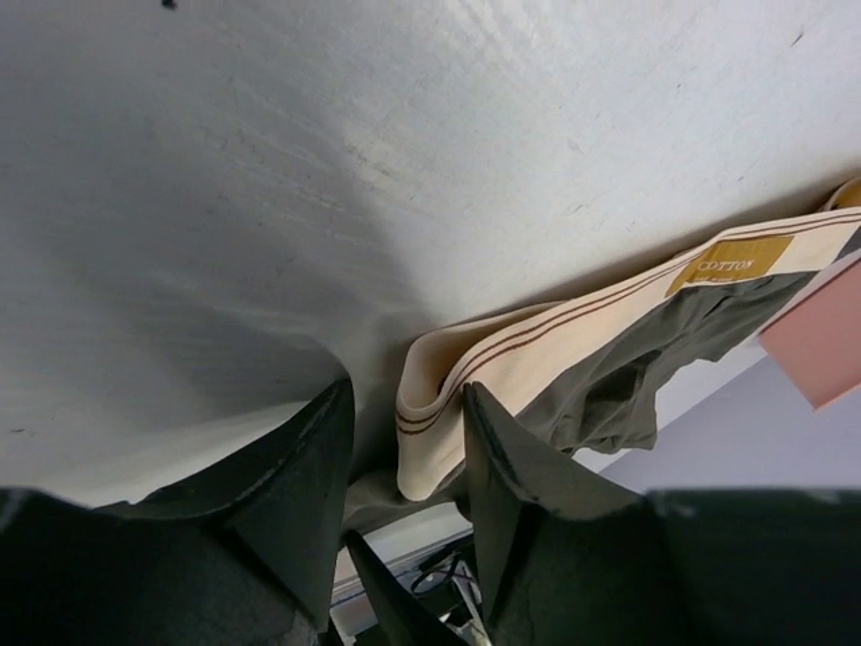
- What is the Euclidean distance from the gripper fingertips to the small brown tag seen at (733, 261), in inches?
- approx. 5.6 in
